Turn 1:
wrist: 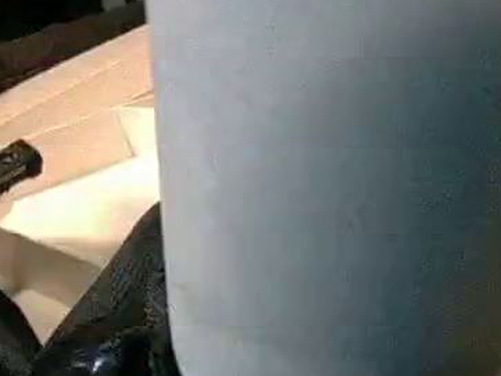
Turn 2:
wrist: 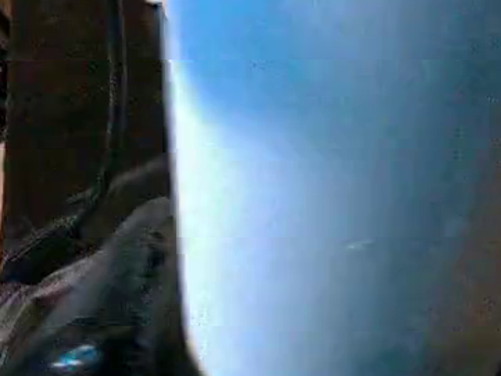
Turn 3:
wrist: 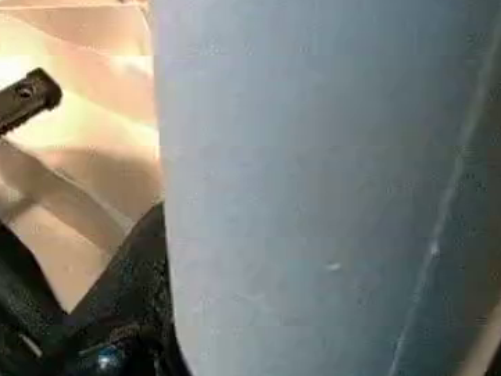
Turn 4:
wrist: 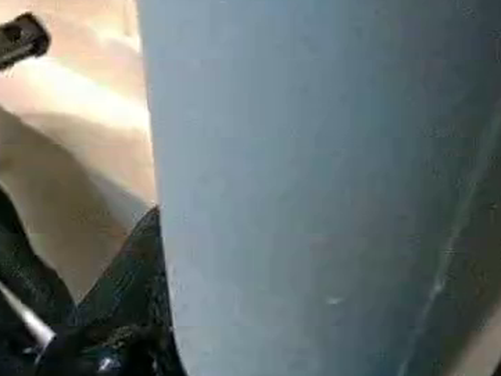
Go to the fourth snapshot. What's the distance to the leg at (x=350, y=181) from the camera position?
~1.9 inches

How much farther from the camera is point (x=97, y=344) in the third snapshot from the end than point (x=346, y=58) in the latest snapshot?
0.9 inches

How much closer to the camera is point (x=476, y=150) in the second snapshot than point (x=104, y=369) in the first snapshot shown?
0.8 inches

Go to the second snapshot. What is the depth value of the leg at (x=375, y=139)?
~1.8 inches

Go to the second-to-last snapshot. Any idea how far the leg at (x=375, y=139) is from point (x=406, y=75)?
~0.2 inches

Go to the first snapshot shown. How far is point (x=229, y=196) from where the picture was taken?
~2.1 inches

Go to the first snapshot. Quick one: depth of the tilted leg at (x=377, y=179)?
~1.9 inches

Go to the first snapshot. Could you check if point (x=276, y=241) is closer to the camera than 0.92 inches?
no

